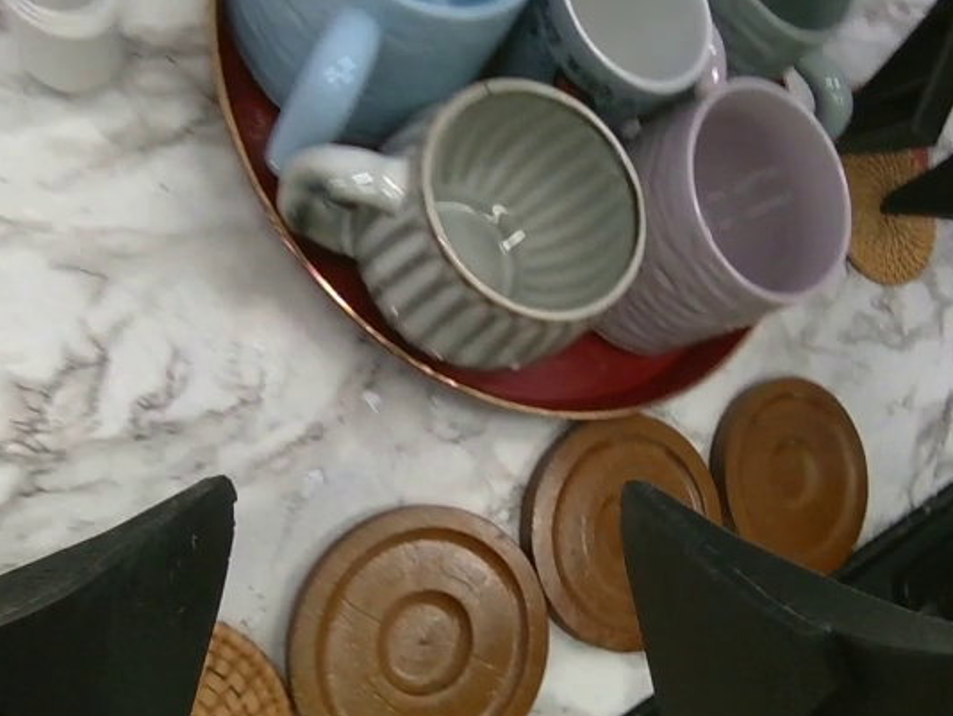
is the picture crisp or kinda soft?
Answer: a bit soft and grainy
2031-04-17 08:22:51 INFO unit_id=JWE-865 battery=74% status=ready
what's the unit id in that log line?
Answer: the unit id is JWE-865.
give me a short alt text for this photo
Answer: cups on a red tray beside round wooden discs
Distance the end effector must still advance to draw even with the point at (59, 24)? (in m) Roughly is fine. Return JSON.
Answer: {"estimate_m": 0.14}
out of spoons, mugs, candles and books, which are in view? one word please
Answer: mugs
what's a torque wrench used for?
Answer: it's used to tighten a bolt or nut to a specific torque.
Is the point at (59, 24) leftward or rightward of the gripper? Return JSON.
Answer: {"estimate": "left"}
